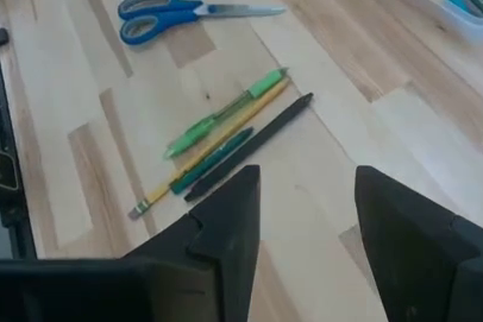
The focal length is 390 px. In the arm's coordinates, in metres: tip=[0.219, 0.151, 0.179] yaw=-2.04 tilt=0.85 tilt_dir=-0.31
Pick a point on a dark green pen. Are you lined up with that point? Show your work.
Dark green pen: pixel (214, 158)
Where the gripper would land, going straight down: (336, 262)
Error right in the picture ≈ -0.101 m
Error up in the picture ≈ 0.089 m
Picture right, in the arm's axes = (cos(yaw), sin(yaw)) = (cos(-2.04), sin(-2.04)) = (-0.452, -0.892)
Picture up, in the arm's axes = (-sin(yaw), cos(yaw)) = (0.892, -0.452)
Move = error right × picture right + error up × picture up = -0.101 × (-0.452, -0.892) + 0.089 × (0.892, -0.452) = (0.125, 0.050) m
New position = tip + move = (0.219, 0.151) + (0.125, 0.050) = (0.344, 0.201) m
Distance to move = √(0.125² + 0.050²) = 0.135 m
Lined up (within 0.02 m)? 0.135 ≥ 0.02, so no
